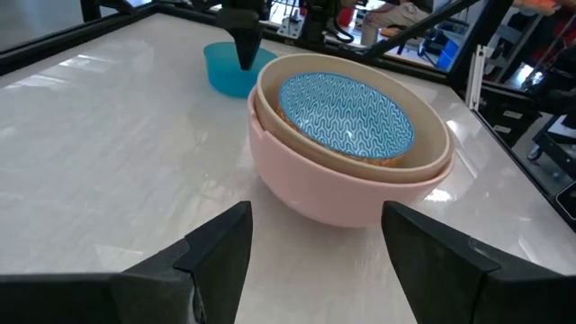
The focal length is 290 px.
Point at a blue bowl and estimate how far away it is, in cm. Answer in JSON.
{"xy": [338, 111], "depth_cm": 27.0}
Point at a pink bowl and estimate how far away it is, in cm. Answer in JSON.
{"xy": [338, 199], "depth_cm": 20.7}
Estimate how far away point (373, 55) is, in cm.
68.3
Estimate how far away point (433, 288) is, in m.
0.074
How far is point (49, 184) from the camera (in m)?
0.241
